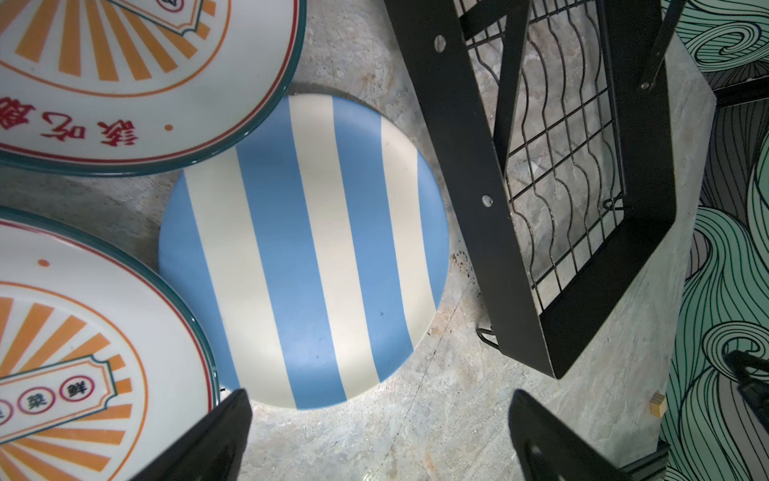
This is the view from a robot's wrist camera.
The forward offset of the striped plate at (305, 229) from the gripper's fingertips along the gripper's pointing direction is 11.0 centimeters.
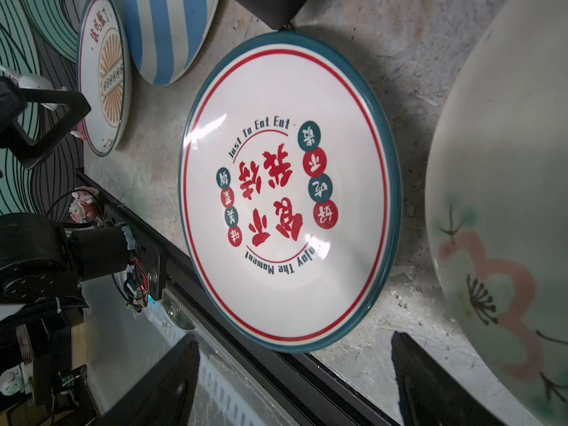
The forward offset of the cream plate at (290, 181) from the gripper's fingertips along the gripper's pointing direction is 10.2 centimeters.
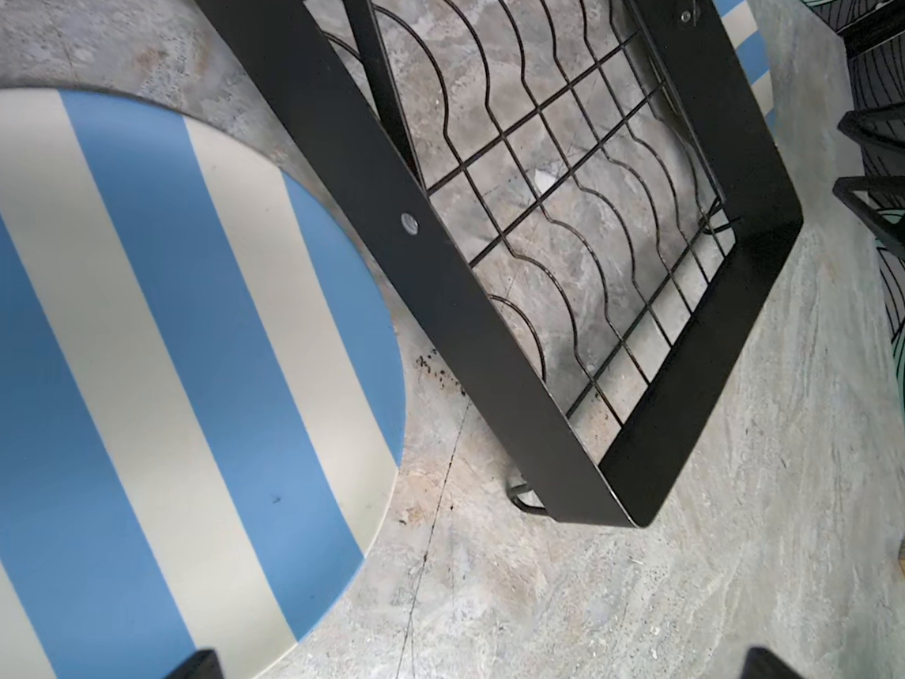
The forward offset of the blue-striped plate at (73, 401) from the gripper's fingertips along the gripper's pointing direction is 9.3 centimeters.
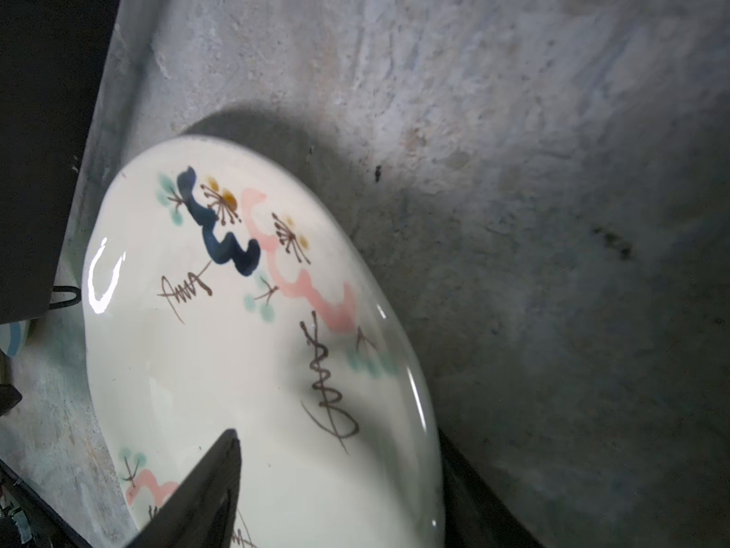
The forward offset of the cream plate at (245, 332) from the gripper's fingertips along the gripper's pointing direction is 3.6 centimeters.
